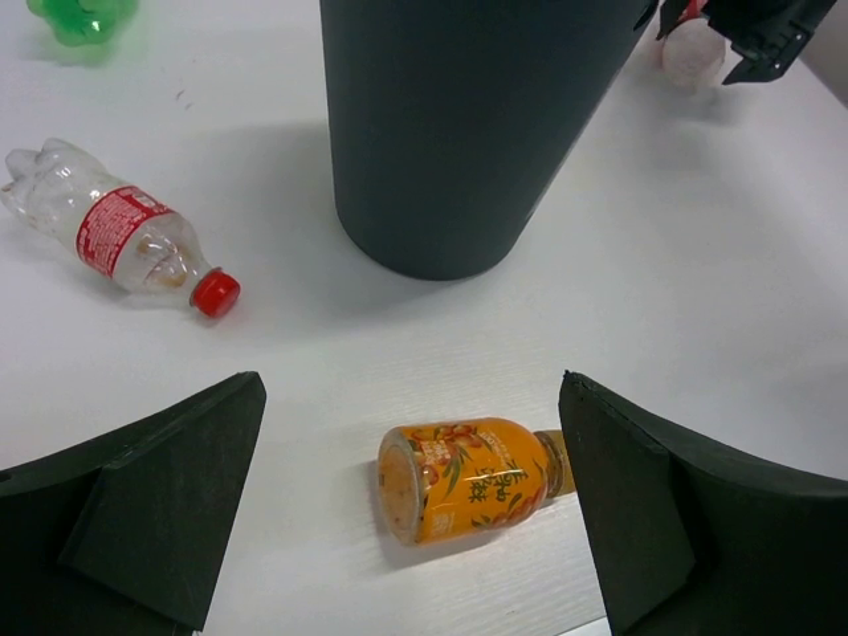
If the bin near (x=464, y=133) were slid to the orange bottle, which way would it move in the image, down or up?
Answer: down
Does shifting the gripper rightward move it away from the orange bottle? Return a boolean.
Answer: False
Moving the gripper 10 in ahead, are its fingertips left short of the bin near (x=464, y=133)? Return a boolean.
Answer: False
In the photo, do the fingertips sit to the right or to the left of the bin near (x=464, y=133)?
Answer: left
